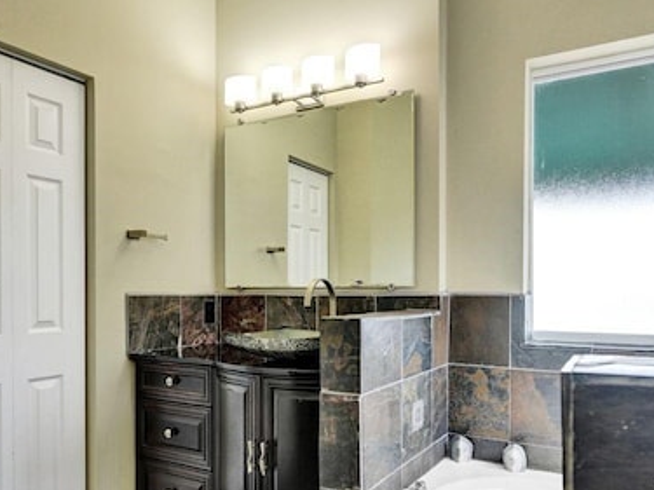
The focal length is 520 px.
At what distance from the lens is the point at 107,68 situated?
8.04 feet

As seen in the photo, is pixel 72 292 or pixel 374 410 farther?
pixel 72 292

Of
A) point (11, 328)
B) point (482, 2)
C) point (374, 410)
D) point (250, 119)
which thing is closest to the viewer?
point (374, 410)

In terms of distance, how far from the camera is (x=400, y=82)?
247cm

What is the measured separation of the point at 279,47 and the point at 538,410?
2.22 meters

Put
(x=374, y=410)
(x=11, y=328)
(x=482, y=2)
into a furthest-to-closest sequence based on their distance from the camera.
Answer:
1. (x=482, y=2)
2. (x=11, y=328)
3. (x=374, y=410)

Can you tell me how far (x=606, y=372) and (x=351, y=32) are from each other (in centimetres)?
256

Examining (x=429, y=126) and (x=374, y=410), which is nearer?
(x=374, y=410)

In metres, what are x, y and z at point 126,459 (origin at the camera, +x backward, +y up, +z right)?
(-2.40, -1.03, -0.95)

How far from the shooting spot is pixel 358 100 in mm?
2582

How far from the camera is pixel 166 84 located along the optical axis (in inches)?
108

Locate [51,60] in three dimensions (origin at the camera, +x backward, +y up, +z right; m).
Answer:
(-2.22, 0.75, -1.13)

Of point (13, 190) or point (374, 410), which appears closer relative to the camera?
point (374, 410)

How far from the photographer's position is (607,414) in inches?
12.8

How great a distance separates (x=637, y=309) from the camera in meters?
2.12

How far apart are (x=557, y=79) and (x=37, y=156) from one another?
226cm

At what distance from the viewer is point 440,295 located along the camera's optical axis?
90.2 inches

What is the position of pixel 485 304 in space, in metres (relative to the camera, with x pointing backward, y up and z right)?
(-2.27, -0.27, 0.71)

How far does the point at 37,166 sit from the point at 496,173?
6.39 ft

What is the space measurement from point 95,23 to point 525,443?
2.65m

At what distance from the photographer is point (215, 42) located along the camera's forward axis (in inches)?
121

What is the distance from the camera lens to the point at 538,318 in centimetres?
230

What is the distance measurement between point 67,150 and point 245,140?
37.3 inches
